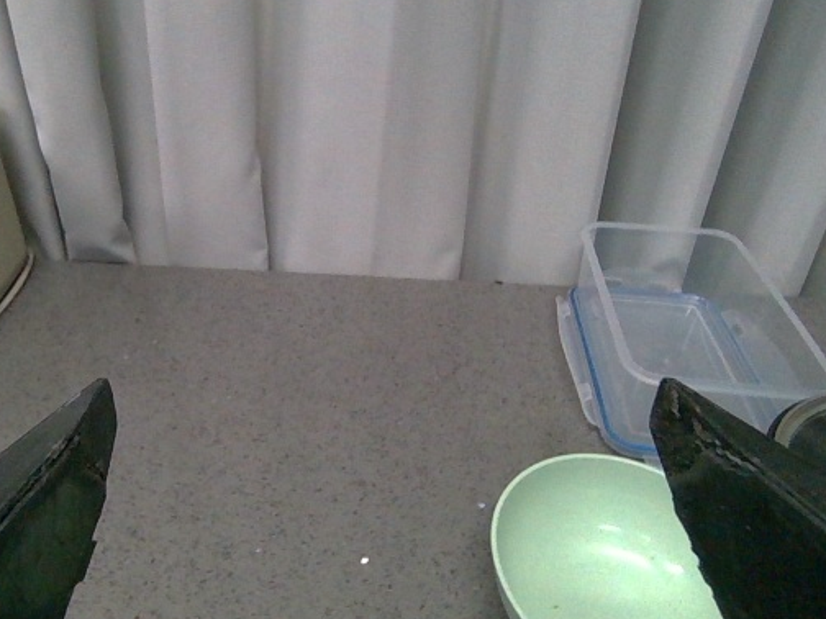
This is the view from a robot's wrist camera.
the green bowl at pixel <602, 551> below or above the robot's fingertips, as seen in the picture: below
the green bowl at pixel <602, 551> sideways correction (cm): right: 16
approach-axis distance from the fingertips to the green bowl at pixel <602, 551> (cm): 16
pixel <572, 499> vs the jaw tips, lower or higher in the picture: lower
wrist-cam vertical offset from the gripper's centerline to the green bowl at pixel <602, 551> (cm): down: 27
